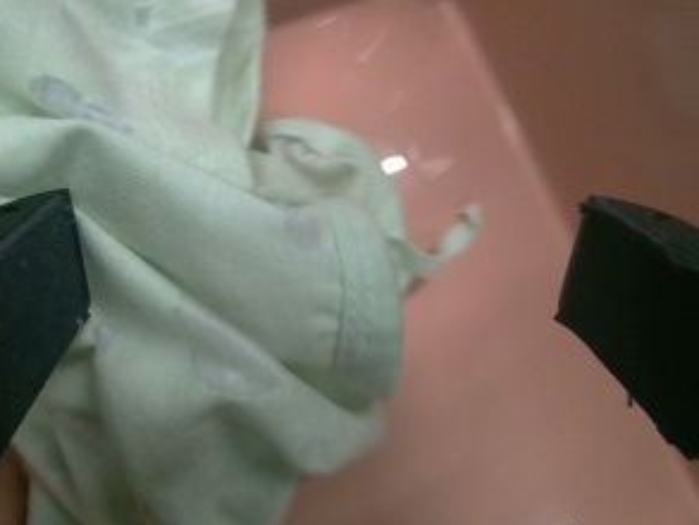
Question: Of the pale green garment @ (177,251) and the pink tray @ (545,120), which is a longer way from the camera?
A. the pink tray
B. the pale green garment
Answer: A. the pink tray

Question: I want the one farther from the camera, the surface at (158,122) or the surface at (614,84).
A. the surface at (614,84)
B. the surface at (158,122)
Answer: A. the surface at (614,84)

Question: Which is the more faraway one, the surface at (347,466) or the surface at (483,282)?
A. the surface at (483,282)
B. the surface at (347,466)
Answer: A. the surface at (483,282)

Question: Looking at this photo, what's the depth of the surface at (592,177)?
A. 16.4 centimeters
B. 8.9 centimeters
C. 30.1 centimeters
Answer: A. 16.4 centimeters

